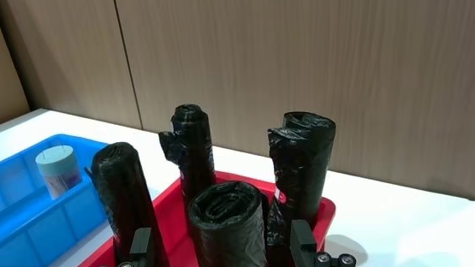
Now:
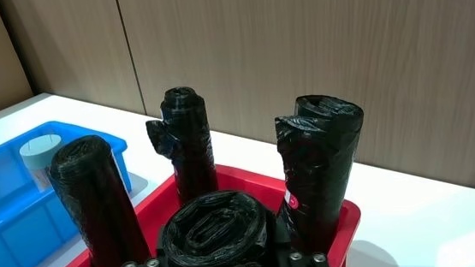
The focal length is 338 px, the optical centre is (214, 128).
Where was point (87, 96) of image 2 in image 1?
[85, 111]
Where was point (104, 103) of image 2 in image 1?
[102, 119]
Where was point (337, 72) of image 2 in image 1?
[316, 93]
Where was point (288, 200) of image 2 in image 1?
[278, 196]
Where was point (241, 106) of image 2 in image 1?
[232, 122]
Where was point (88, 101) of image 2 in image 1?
[86, 116]
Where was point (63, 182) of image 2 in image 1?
[103, 178]
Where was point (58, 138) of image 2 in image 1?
[70, 148]
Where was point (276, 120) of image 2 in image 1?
[269, 131]
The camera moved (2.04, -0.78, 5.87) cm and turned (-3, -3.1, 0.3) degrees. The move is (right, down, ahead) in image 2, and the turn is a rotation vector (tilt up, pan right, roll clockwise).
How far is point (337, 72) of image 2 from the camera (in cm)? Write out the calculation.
Same point in image 1: (316, 93)
Lens distortion: small
Corrected for the turn = (316, 93) rotated by (3, 3.1, -0.3) degrees = (337, 74)
Shift in y = 74 − 72 = 2 px, too small to triangulate
Depth ≈ 39.9 cm
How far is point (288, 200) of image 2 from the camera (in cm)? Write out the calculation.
Same point in image 1: (278, 196)
Lens distortion: small
Corrected for the turn = (278, 196) rotated by (3, 3.1, -0.3) degrees = (297, 178)
Shift in y = 178 − 200 = -22 px
Pixels from centre = 178 − 128 = 50 px
Depth = (focal length × move down − pixels from centre × move ahead) ÷ shift = (338 × (-0.78) − 50 × 5.87) ÷ (-22) = (-263.64 − 293.5) ÷ (-22) = -557.14 ÷ (-22) = 25.3 cm
